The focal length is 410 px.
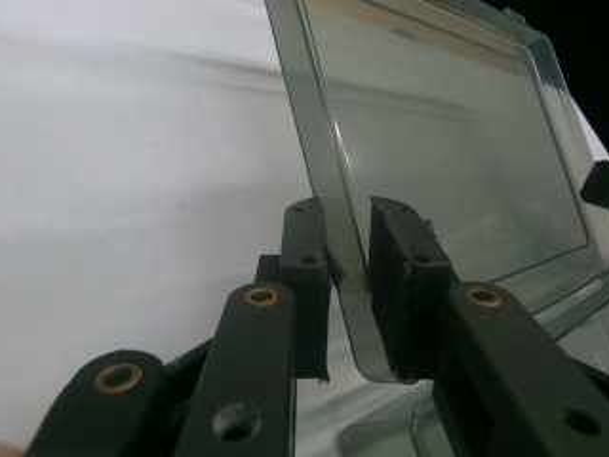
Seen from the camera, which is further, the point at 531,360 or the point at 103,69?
the point at 103,69

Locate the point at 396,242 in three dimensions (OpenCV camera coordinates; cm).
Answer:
(1.8, 0.3, 8.0)

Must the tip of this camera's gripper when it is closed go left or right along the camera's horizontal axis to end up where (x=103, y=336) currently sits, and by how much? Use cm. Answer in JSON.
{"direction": "left", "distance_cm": 5.6}

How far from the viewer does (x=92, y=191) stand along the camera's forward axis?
0.358 feet

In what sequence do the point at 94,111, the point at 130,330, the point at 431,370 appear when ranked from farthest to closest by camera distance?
the point at 94,111 > the point at 130,330 > the point at 431,370

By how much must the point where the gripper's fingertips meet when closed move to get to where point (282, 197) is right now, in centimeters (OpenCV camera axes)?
(-1.8, -1.3, 3.5)

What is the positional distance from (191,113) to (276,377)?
10.9 cm

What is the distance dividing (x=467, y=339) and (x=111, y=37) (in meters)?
0.139

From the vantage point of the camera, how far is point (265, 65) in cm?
17.4

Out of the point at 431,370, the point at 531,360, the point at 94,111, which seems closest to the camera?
the point at 531,360

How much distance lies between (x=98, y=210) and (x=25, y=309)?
0.097 ft

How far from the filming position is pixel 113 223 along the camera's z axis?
0.355ft

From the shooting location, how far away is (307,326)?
0.248 ft

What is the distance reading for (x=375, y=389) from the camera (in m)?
0.119

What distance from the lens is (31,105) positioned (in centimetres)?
11.0

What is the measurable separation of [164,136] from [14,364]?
7.5 centimetres

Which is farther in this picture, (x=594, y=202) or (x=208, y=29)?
(x=594, y=202)

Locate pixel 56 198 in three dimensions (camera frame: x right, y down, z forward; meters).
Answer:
(-0.062, -0.007, 0.103)

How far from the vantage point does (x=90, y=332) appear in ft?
0.309

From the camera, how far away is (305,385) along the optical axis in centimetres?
11.8

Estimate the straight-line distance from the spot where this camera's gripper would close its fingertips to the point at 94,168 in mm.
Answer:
70

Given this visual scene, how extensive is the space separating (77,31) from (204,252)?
0.081 meters

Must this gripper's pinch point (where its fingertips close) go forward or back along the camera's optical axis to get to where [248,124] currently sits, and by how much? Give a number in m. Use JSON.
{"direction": "forward", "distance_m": 0.041}

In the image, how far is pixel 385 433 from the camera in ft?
0.394

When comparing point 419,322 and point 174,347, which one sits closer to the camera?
point 419,322

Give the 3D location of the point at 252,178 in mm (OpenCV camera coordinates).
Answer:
(-18, -17, 142)

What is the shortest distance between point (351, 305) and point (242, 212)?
0.055 meters
